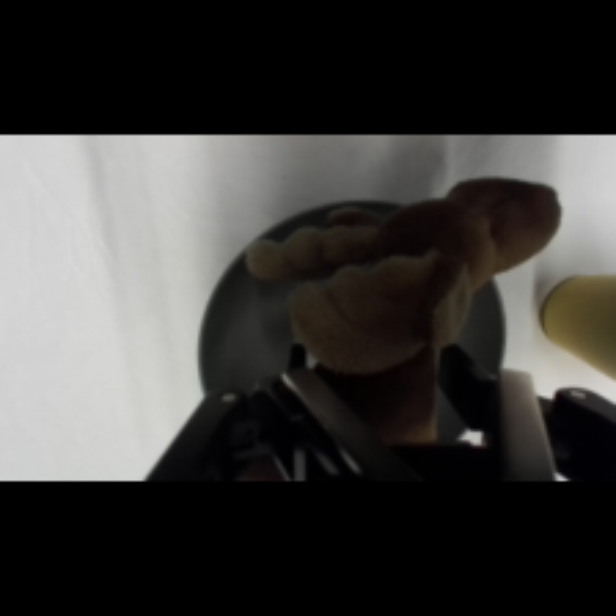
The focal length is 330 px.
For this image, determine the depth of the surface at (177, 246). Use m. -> 0.234 meters
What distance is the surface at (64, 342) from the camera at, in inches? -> 9.6 inches
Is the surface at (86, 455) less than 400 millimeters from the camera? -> yes
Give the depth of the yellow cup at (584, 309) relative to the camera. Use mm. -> 207 millimeters
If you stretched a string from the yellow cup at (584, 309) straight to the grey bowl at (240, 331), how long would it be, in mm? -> 218 millimeters
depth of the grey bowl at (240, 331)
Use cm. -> 22.3 centimeters
